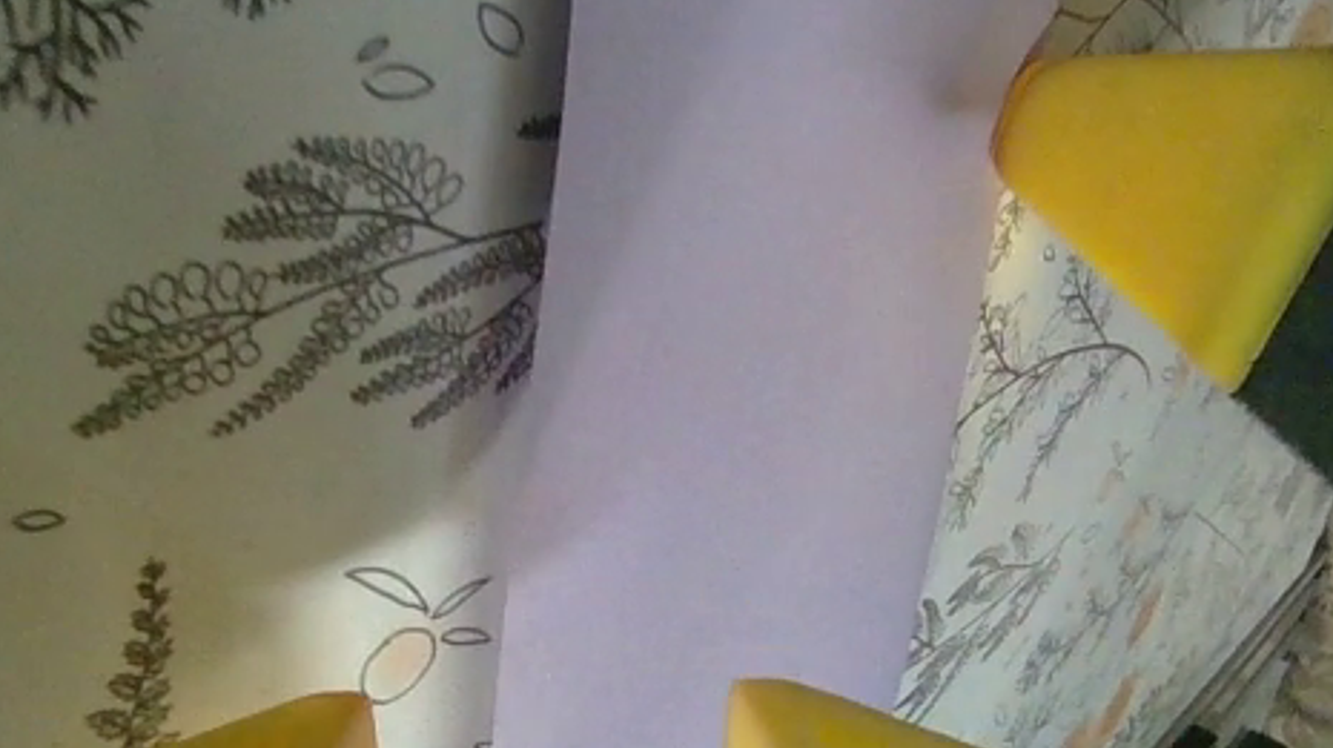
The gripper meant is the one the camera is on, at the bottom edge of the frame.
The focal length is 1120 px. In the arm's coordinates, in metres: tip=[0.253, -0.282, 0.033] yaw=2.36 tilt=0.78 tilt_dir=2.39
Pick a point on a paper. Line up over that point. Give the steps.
Paper: pixel (809, 216)
Going straight down, the gripper lands at: (419, 642)
Offset right in the image ~ 0.057 m
Offset up in the image ~ 0.029 m
Image right, in the arm's axes = (cos(yaw), sin(yaw)) = (cos(2.36), sin(2.36)) = (-0.710, 0.704)
Image up, in the arm's axes = (-sin(yaw), cos(yaw)) = (-0.704, -0.710)
Move = offset right * image right + offset up * image up = 0.057 * (-0.710, 0.704) + 0.029 * (-0.704, -0.710) = (-0.061, 0.020) m
New position = tip + move = (0.253, -0.282) + (-0.061, 0.020) = (0.192, -0.262) m
Length of the move = sqrt((-0.061)**2 + 0.020**2) = 0.064 m
Lined up before moving (within 0.02 m)? 0.064 >= 0.02, so no
